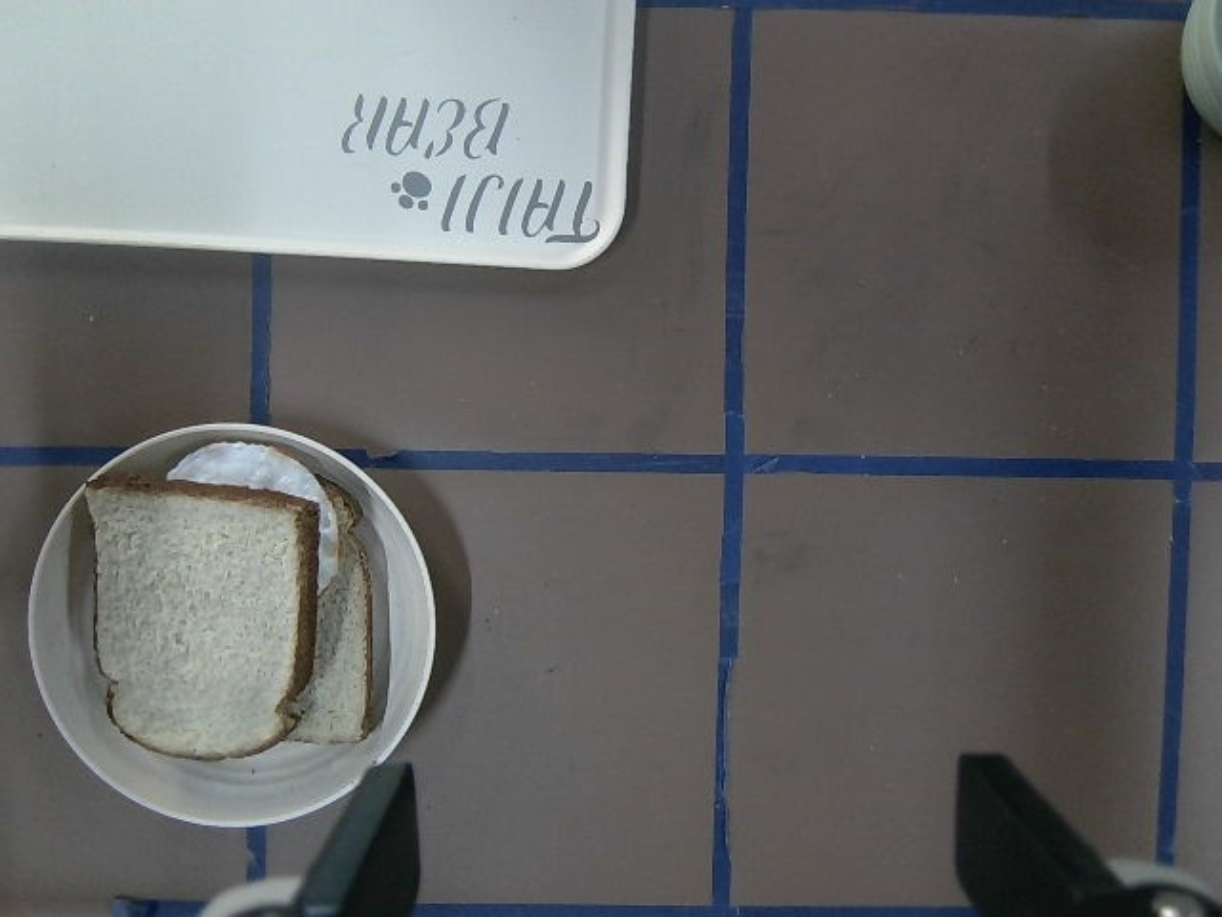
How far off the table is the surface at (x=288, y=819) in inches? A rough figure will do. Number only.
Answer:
1
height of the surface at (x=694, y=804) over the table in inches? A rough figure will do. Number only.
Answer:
0
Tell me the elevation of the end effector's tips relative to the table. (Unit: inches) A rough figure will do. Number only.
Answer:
12
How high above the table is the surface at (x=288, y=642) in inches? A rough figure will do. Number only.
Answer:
2
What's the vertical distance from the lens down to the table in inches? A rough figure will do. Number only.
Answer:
18
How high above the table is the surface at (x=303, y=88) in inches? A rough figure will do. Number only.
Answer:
0
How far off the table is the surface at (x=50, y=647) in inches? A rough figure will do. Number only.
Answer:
1
